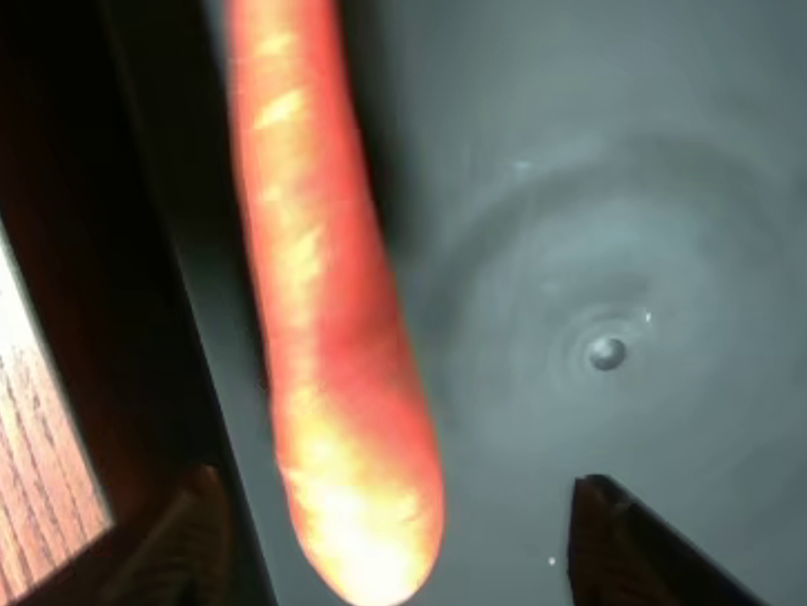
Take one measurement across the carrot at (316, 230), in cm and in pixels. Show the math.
Physical size ~ 2.1 cm
Opposite edges: (249, 246), (375, 217)
Size in the image = sqrt((375 - 249)**2 + (246 - 217)**2) = 129 px
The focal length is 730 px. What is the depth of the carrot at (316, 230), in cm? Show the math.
Depth = focal length * physical size / size in the image = 730 * 2.1 / 129 = 11.9 cm
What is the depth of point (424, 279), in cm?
14.6
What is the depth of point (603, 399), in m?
0.160
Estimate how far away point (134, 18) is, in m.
0.123
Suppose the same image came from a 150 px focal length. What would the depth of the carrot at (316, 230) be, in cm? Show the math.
Depth = focal length * physical size / size in the image = 150 * 2.1 / 129 = 2.4 cm
